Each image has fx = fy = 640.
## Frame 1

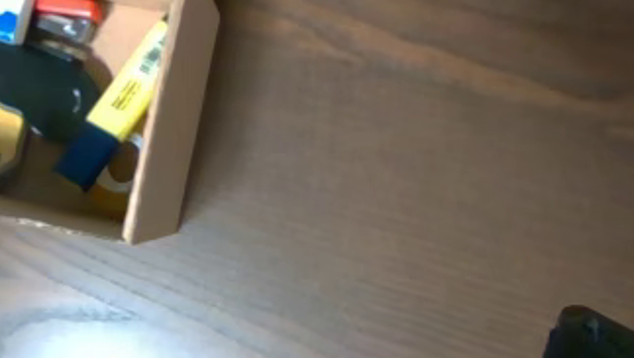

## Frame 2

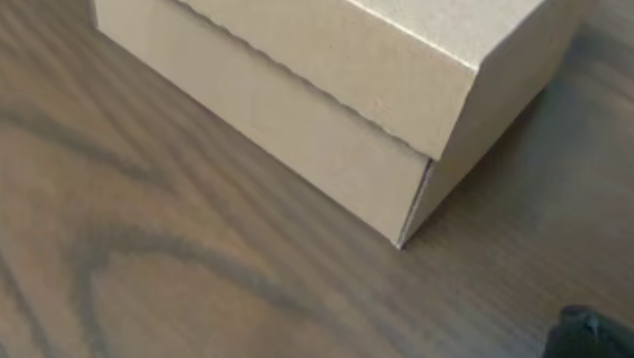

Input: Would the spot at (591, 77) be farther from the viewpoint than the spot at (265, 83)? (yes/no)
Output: yes
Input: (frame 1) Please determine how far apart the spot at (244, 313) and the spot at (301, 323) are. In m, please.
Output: 0.033m
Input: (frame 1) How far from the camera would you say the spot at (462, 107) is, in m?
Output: 0.377m
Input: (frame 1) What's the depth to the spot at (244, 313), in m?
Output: 0.371m
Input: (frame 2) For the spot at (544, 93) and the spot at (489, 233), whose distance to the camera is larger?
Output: the spot at (544, 93)
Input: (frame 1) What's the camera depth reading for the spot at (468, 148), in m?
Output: 0.376m
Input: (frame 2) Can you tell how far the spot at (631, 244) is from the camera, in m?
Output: 0.279m
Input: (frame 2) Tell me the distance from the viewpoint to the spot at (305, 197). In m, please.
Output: 0.274m
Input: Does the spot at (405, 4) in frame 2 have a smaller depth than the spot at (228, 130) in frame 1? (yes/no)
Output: yes
